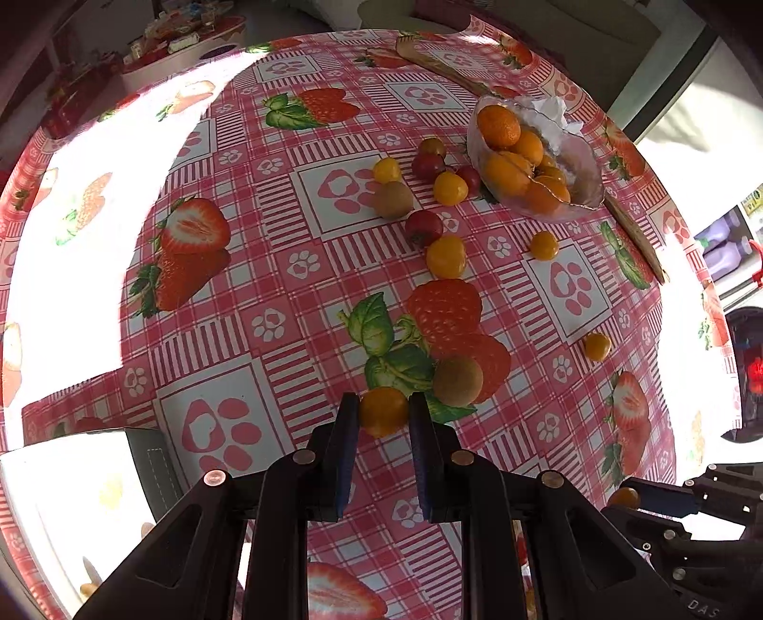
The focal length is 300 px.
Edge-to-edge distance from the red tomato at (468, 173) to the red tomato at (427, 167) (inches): 0.4
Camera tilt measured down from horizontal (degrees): 69
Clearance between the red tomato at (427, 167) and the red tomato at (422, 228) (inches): 1.6
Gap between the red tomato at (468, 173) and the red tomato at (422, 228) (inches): 1.9
